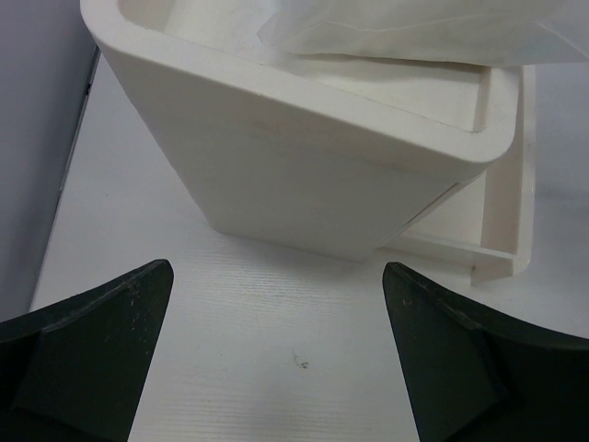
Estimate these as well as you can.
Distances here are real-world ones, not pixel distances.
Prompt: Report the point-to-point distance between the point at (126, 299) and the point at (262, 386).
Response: About 11.2 inches

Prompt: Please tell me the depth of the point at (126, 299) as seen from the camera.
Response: About 4.4 inches

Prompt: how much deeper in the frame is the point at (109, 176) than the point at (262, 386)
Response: About 2.3 inches

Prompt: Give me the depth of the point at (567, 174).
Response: About 17.2 inches

